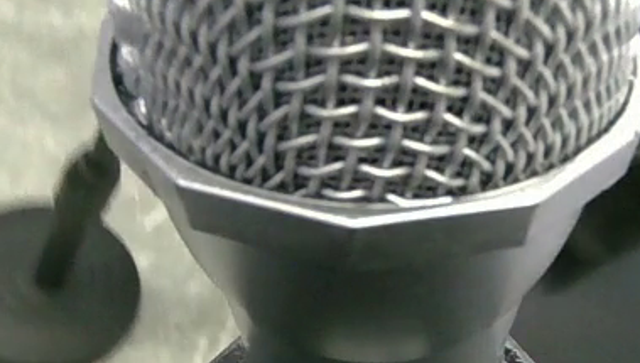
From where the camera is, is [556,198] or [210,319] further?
[210,319]

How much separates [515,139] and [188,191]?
30mm

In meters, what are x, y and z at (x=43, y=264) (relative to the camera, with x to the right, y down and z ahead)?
(-0.150, 0.046, 0.419)

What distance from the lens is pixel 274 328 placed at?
0.080 metres

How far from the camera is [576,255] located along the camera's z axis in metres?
0.218

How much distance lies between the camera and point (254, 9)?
60 millimetres

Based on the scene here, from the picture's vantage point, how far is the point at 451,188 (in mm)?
64

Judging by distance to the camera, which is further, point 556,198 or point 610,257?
point 610,257

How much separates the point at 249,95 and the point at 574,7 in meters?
0.028

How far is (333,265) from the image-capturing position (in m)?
0.067

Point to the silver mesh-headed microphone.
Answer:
(379, 83)

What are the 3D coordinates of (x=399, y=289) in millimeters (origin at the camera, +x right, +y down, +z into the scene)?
(8, 10, 69)

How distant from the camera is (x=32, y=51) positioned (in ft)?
1.757

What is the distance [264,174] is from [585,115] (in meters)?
0.030

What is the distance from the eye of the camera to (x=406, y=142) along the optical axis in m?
0.062

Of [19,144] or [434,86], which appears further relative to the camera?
[19,144]

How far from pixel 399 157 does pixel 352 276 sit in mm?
13

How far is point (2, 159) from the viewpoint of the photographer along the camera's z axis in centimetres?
48.6
